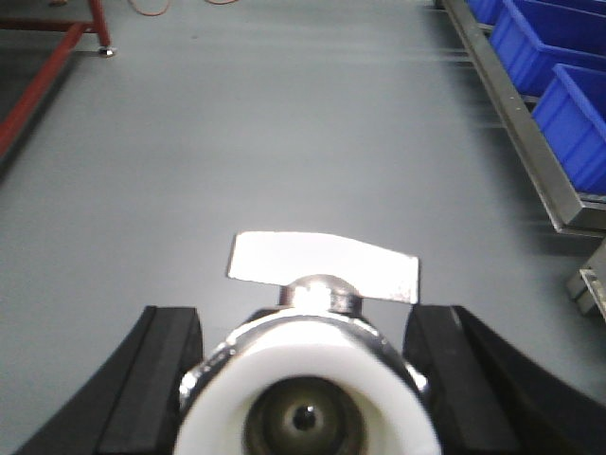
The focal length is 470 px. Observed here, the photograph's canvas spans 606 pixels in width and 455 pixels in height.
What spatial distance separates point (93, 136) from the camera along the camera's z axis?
170.7cm

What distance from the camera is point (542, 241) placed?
5.218 ft

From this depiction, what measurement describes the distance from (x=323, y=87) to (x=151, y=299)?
119.8 cm

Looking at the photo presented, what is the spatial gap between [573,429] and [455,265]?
58.26 inches

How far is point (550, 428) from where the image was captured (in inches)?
2.85

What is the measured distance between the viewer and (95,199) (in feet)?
5.008

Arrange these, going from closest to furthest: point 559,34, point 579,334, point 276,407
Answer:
point 276,407 < point 579,334 < point 559,34

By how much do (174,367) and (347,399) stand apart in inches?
1.55

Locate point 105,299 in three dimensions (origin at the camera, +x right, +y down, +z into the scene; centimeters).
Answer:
(-53.7, 23.7, 128.5)

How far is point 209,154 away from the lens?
1725 mm

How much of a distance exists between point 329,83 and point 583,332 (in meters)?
1.337

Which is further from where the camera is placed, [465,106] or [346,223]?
[465,106]

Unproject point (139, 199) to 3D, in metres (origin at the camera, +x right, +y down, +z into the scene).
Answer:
(-0.539, -0.042, 1.555)

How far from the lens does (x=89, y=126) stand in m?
1.734

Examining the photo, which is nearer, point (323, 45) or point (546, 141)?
point (546, 141)

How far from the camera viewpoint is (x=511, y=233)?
1.596 metres

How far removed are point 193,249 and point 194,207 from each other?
18.5 cm

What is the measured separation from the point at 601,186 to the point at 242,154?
1.149 meters

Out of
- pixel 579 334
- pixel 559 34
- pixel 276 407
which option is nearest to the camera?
pixel 276 407

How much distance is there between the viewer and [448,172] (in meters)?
1.762

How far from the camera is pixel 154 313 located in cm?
11.5

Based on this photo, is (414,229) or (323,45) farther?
(323,45)

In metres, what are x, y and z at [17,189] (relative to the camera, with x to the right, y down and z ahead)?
(-0.903, -0.074, 1.496)
